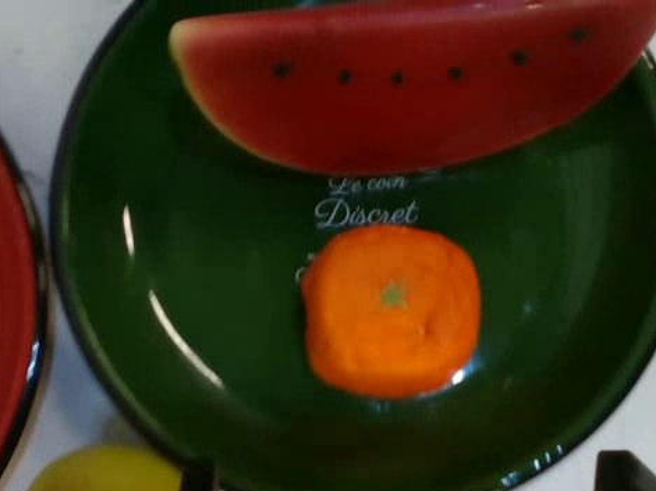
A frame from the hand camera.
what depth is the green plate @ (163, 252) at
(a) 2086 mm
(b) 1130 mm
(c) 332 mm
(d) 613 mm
c

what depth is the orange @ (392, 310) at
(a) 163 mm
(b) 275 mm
b

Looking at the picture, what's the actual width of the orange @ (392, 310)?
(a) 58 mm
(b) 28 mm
a

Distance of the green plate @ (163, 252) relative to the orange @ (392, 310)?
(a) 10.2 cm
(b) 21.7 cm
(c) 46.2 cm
a

